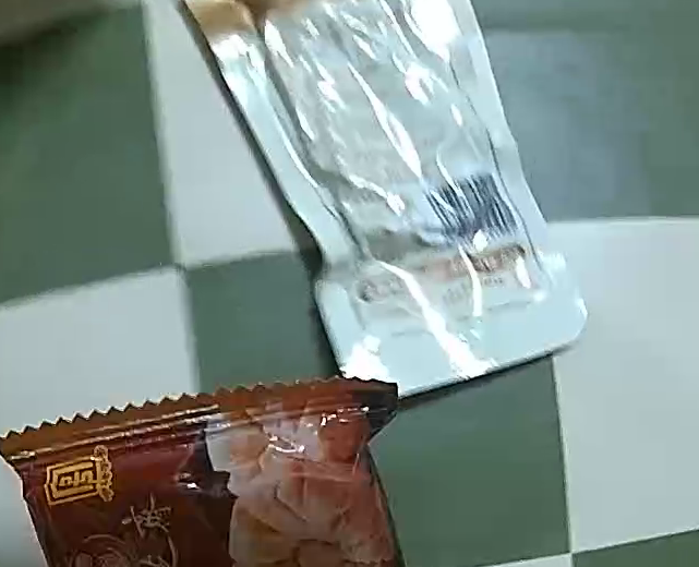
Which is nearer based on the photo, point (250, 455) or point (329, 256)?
point (250, 455)

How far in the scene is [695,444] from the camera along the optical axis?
0.150m

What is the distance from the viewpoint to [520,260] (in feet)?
0.501

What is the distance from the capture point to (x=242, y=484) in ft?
0.310

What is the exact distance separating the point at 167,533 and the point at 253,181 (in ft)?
0.288

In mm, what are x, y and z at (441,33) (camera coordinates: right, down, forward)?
(25, -65, 163)

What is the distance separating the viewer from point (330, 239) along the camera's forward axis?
5.91 inches

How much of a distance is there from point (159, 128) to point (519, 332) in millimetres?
96

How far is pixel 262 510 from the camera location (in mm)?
94

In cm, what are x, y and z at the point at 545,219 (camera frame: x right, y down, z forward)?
(4.6, -1.7, 15.6)

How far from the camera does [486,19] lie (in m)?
0.165

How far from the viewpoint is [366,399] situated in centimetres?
10.6

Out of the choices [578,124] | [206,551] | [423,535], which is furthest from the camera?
[578,124]

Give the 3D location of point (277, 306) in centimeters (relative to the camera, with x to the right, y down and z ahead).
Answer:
(-1.6, 0.5, 14.9)

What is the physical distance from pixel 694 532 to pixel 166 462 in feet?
0.431

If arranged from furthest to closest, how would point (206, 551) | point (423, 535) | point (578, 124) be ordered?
point (578, 124)
point (423, 535)
point (206, 551)

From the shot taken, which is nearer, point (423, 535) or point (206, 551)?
point (206, 551)

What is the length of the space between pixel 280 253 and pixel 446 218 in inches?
1.50

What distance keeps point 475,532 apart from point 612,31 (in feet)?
0.451

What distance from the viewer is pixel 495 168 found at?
6.18 inches

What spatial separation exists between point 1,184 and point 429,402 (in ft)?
0.379

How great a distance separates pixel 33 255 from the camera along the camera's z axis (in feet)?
0.488

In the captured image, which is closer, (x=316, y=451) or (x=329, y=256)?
(x=316, y=451)
